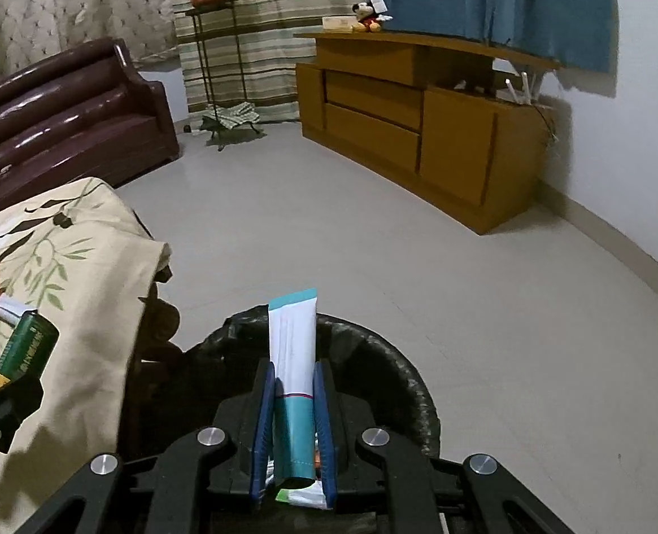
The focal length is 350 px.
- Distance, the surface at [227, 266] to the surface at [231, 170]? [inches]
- 32.6 inches
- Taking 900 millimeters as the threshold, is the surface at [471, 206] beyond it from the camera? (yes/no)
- Yes
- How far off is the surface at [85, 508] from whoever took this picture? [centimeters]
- 4.2 centimeters
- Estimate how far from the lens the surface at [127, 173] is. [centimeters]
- 176.0 centimeters
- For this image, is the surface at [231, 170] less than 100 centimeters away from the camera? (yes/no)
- No
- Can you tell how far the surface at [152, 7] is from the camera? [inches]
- 69.5 inches
